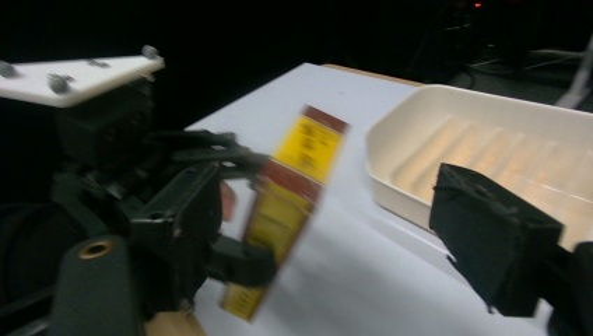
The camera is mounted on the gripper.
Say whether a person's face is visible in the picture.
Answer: No, there isn't one.
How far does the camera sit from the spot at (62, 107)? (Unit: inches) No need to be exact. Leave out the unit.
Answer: 5
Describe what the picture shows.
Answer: Black gripper parts surround a blurred yellow and brown box above a pale table, with a cream plastic tray to the right.
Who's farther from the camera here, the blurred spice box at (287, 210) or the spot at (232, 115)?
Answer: spot at (232, 115)
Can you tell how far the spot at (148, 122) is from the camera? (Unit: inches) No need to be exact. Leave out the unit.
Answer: 7
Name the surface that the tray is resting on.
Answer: A white tabletop.
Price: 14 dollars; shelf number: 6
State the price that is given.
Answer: The price is 14 dollars.
